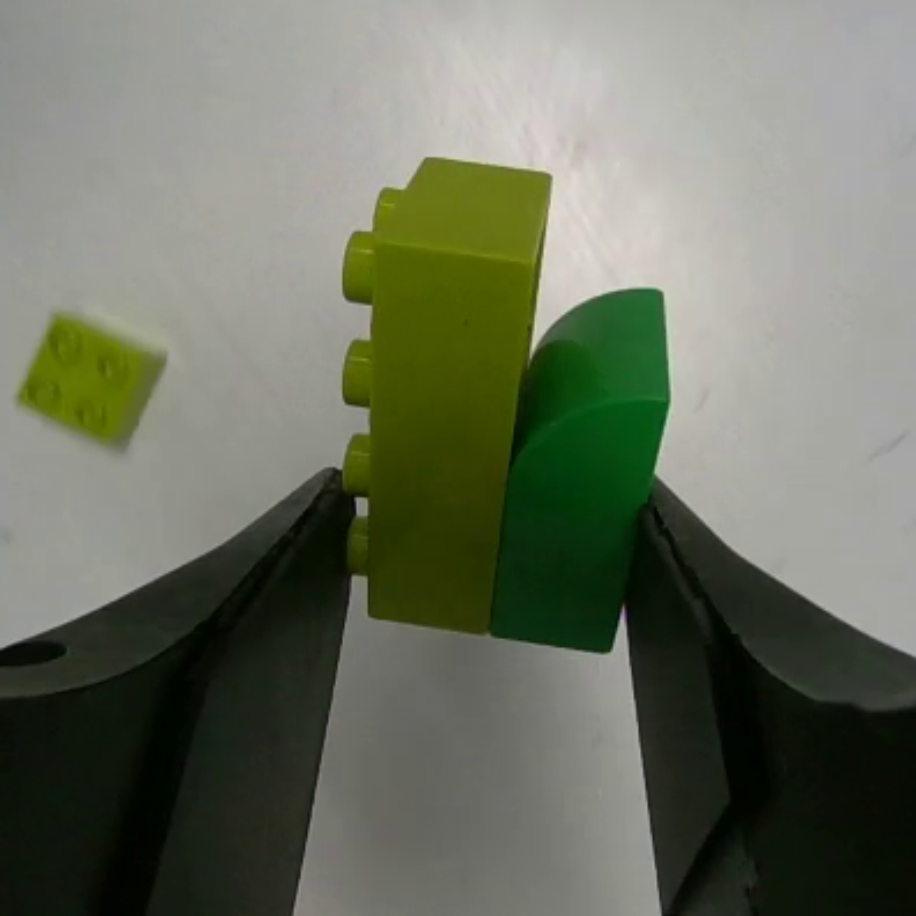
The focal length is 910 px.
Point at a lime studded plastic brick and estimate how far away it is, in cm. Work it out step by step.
Location: (93, 380)
Edges: (35, 356), (143, 403)
Size in pixels = sqrt((143 - 35)^2 + (403 - 356)^2) = 118 px
True size: about 3.5 cm
Depth = focal length * true size / size in pixels = 910 * 3.5 / 118 = 27.0 cm
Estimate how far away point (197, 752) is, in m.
0.07
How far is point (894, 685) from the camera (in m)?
0.07
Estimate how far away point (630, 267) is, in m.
0.30
